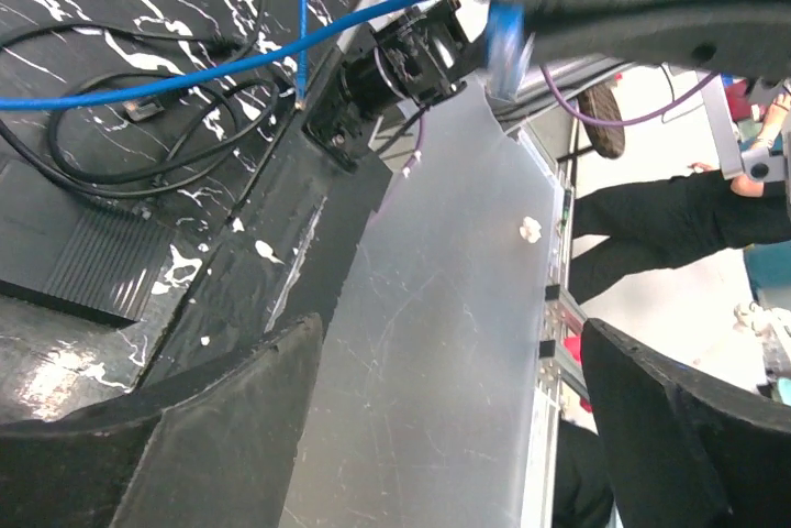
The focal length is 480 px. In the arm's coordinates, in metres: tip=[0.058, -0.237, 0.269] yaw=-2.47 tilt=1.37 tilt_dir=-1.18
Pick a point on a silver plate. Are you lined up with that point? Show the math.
Silver plate: at (438, 275)
Where the gripper would land if it went straight down: (106, 379)
Offset right in the image ≈ 0.324 m
Offset up in the image ≈ 0.159 m
Image right, in the arm's axes = (cos(yaw), sin(yaw)) = (cos(-2.47), sin(-2.47)) = (-0.783, -0.622)
Image up, in the arm's axes = (-sin(yaw), cos(yaw)) = (0.622, -0.783)
Move = offset right × image right + offset up × image up = 0.324 × (-0.783, -0.622) + 0.159 × (0.622, -0.783) = (-0.155, -0.326) m
Target = tip + move = (0.058, -0.237) + (-0.155, -0.326) = (-0.097, -0.563) m
Distance to move = √((-0.155)² + (-0.326)²) = 0.361 m
Lined up (within 0.02 m)? 0.361 ≥ 0.02, so no
